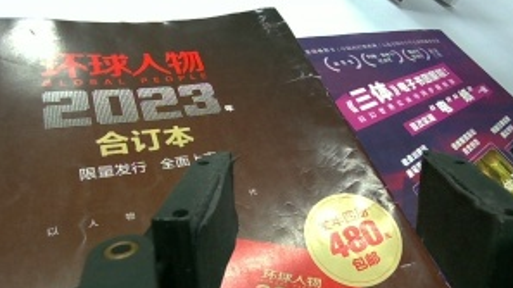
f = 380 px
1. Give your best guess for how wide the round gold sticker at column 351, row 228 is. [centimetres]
4.4 cm
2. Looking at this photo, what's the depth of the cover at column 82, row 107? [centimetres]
16.9 cm
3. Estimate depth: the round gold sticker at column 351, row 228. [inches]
6.7 in
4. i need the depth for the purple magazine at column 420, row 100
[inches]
10.0 in
